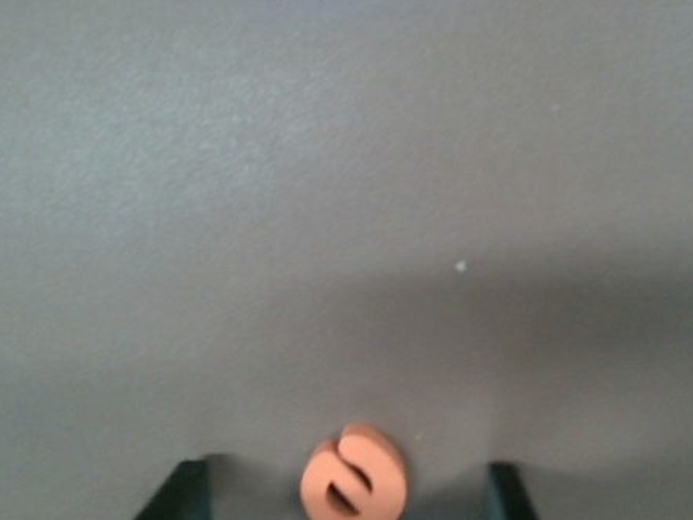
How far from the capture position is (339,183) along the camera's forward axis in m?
0.149

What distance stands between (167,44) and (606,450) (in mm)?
148

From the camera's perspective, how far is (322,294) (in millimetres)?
151

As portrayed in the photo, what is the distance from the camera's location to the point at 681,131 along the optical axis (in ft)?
0.449

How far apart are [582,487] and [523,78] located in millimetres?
102

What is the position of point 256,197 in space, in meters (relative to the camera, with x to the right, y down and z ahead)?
(-0.022, -0.015, 0.152)

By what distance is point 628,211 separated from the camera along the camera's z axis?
5.50 inches

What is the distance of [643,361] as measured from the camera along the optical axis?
142 mm

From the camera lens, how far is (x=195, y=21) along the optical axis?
0.494ft

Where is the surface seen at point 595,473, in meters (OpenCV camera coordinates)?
(0.062, 0.054, 0.145)

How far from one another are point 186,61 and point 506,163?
8.2 centimetres

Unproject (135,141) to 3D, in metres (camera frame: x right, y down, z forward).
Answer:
(-0.052, -0.030, 0.155)

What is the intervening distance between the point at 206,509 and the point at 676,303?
0.128 metres

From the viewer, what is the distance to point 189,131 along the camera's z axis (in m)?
0.153

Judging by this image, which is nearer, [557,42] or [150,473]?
[557,42]

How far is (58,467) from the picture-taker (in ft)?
0.540

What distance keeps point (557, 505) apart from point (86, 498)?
12.3cm

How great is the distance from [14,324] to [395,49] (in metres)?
0.120

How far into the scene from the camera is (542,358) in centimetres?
14.5
